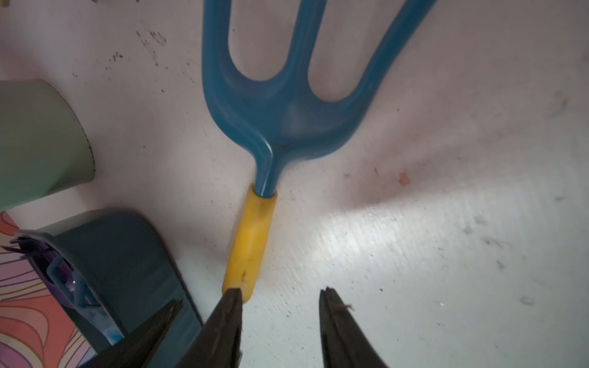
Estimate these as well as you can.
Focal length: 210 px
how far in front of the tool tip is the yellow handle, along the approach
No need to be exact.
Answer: 4 centimetres
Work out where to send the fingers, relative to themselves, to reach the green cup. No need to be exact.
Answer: 22 centimetres to the left, 3 centimetres up, 11 centimetres forward
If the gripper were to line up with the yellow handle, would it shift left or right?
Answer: Left
